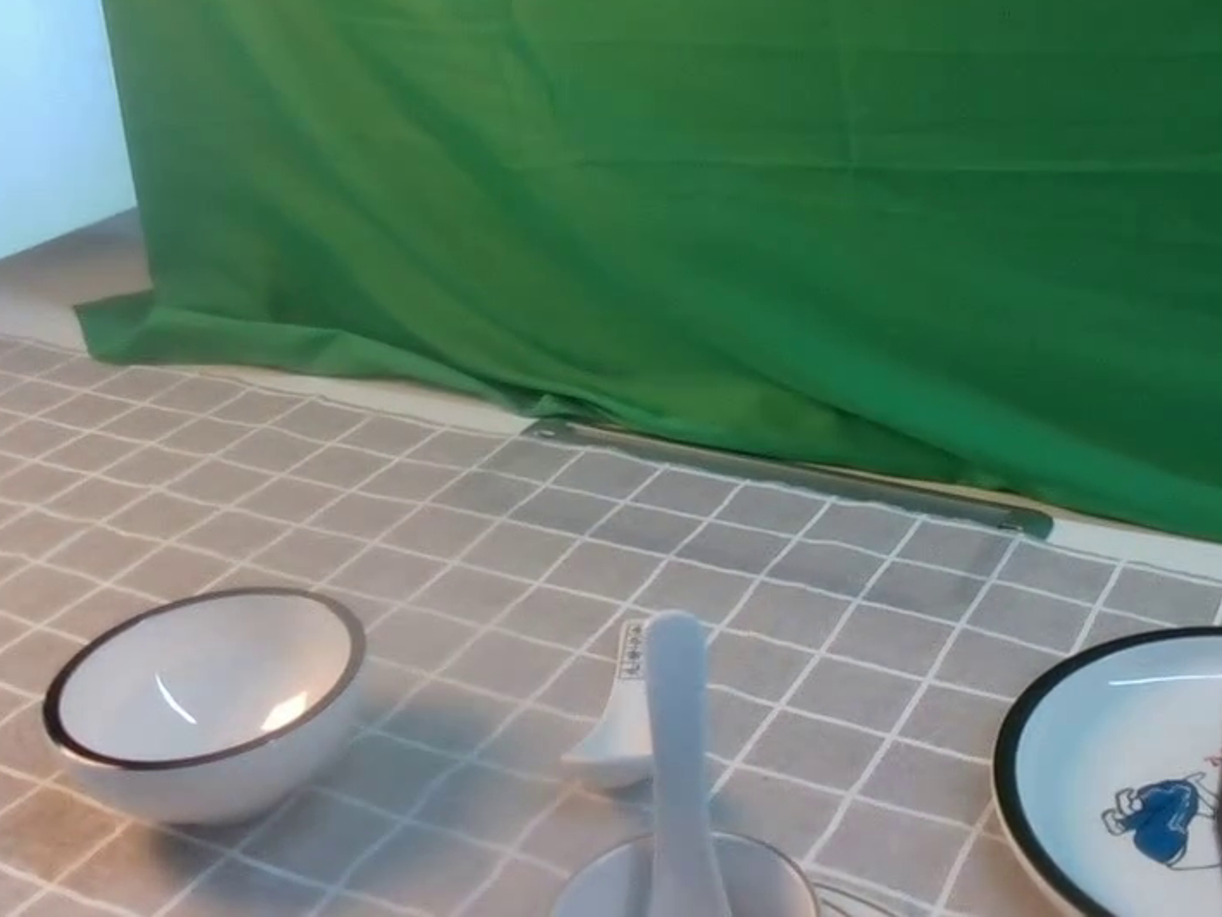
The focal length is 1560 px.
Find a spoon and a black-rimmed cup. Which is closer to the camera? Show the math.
Spoon: at (685, 854), depth ≈ 42.3 cm
Black-rimmed cup: at (202, 704), depth ≈ 60.1 cm
Compare the depths: 42.3 < 60.1
Closer: spoon
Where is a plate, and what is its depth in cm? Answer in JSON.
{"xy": [1114, 729], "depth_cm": 58.9}
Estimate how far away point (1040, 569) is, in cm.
70.6
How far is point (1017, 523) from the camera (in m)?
0.741
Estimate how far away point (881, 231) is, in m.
0.756
